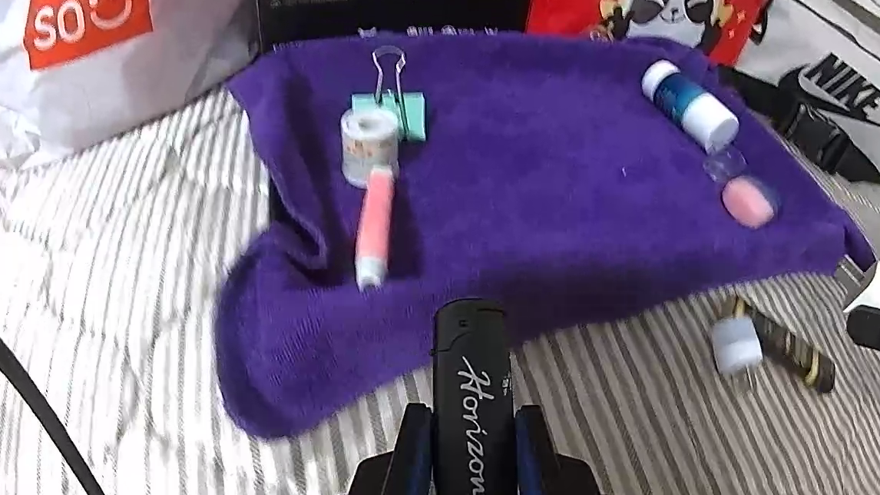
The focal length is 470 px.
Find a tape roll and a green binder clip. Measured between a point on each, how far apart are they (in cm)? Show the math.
Tape roll: pixel (370, 131), depth ~ 21.5 cm
Green binder clip: pixel (408, 106), depth ~ 25.2 cm
Offset in the image plane ~ 3.1 cm
Depth offset = 25.2 - 21.5 = 3.7 cm
Distance = sqrt(offset in the image plane**2 + depth offset**2) = sqrt(3.1**2 + 3.7**2) = 4.8 cm
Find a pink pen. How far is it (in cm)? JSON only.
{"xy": [378, 200], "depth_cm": 19.7}
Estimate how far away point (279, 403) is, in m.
0.155
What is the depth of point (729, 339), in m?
0.191
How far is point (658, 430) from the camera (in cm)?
18.1
